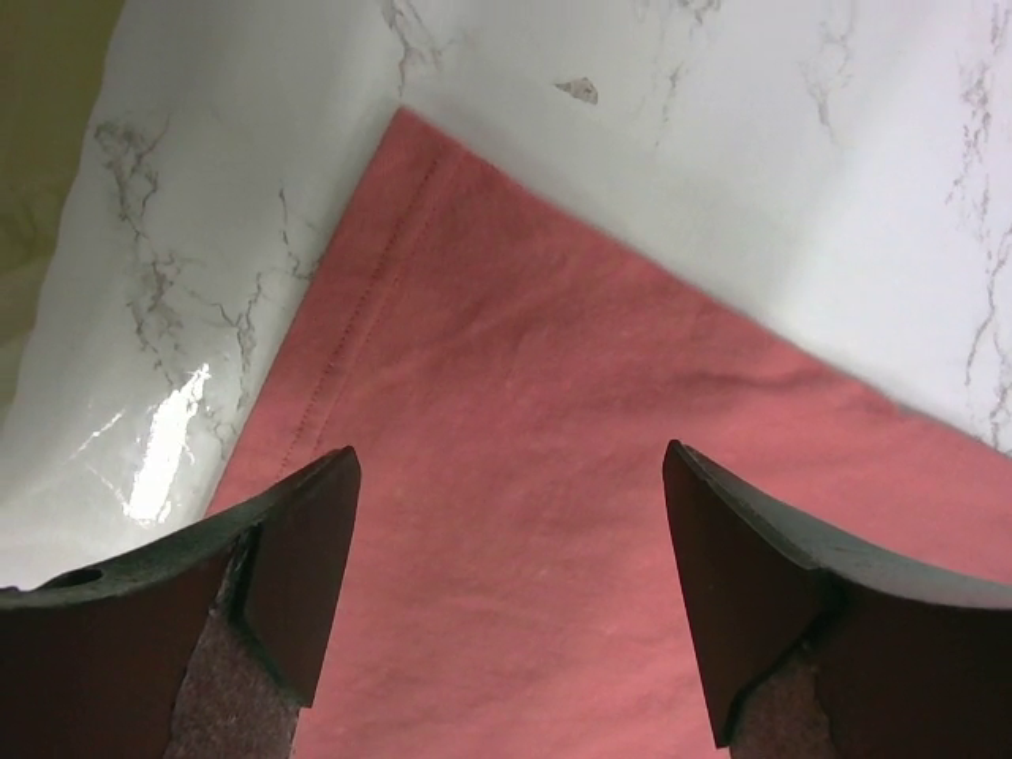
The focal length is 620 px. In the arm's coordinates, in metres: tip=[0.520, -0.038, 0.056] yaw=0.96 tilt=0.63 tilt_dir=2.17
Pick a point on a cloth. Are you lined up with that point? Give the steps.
Cloth: at (508, 364)
Going straight down, the gripper lands at: (476, 406)
Error right in the image ≈ 0.010 m
Error up in the image ≈ 0.013 m
Image right, in the arm's axes = (cos(yaw), sin(yaw)) = (cos(0.96), sin(0.96)) = (0.574, 0.819)
Image up, in the arm's axes = (-sin(yaw), cos(yaw)) = (-0.819, 0.574)
Move = error right · image right + error up · image up = 0.010 · (0.574, 0.819) + 0.013 · (-0.819, 0.574) = (-0.005, 0.016) m
Target = tip + move = (0.520, -0.038) + (-0.005, 0.016) = (0.515, -0.022) m
Length of the move = √((-0.005)² + 0.016²) = 0.017 m
Lined up (within 0.02 m)? 0.017 < 0.02, so yes
